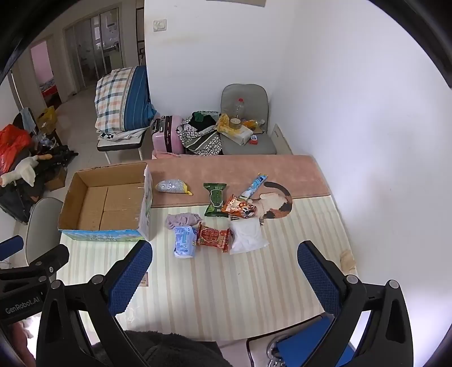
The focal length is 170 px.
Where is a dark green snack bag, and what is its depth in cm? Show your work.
Position in the image: (215, 189)
Opposite edges: (215, 183), (216, 216)
Size in pixels = sqrt((216 - 215)^2 + (216 - 183)^2) = 33 px
True size: about 12.4 cm
Depth = focal length * true size / size in pixels = 170 * 12.4 / 33 = 63.9 cm
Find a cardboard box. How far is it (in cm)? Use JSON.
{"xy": [107, 203], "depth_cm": 59.0}
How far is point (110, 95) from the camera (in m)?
1.040
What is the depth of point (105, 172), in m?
0.574
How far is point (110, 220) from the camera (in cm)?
55.7
